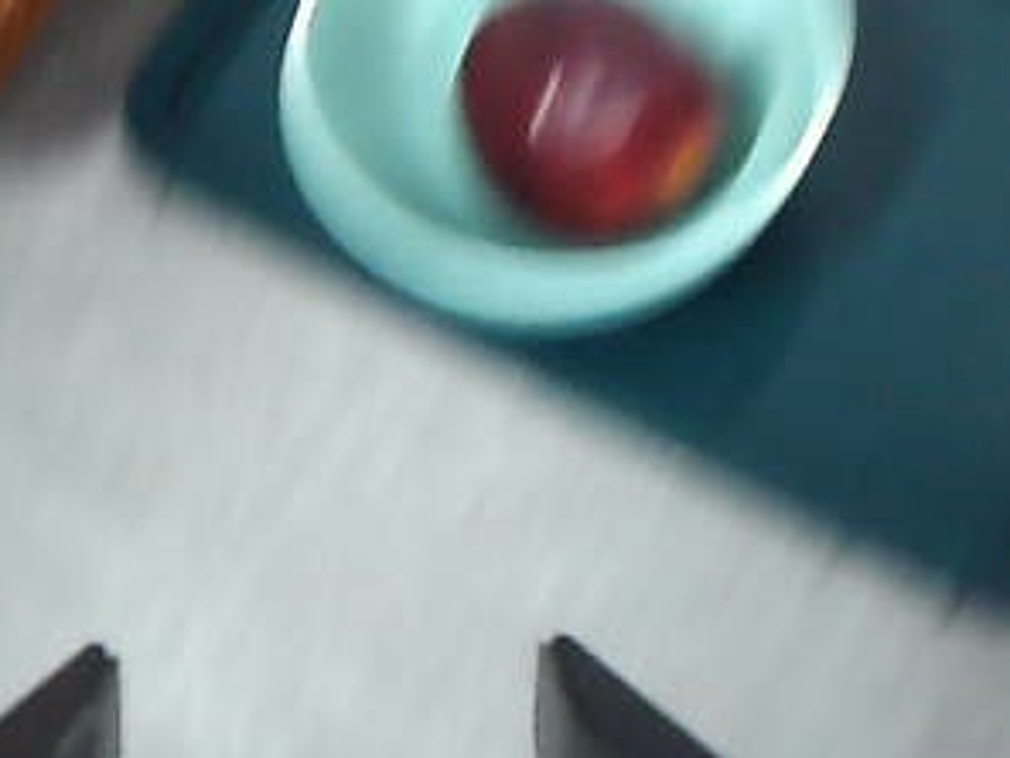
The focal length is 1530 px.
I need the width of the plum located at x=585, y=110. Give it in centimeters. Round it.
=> Close to 6 cm.
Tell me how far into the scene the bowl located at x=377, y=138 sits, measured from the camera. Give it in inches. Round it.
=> The depth is 14 in.
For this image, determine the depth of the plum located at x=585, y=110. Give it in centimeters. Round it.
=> The plum located at x=585, y=110 sits about 34 cm away.
